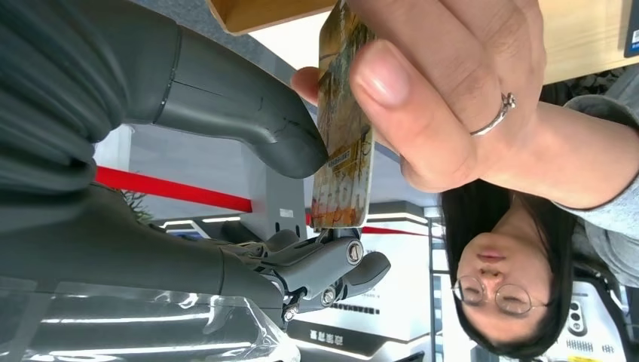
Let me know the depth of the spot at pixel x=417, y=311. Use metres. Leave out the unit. 4.60
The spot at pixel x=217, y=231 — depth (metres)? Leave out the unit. 1.13
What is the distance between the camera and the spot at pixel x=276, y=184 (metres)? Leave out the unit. 1.20
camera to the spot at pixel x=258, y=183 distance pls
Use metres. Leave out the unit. 1.20
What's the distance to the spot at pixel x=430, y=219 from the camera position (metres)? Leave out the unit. 5.25
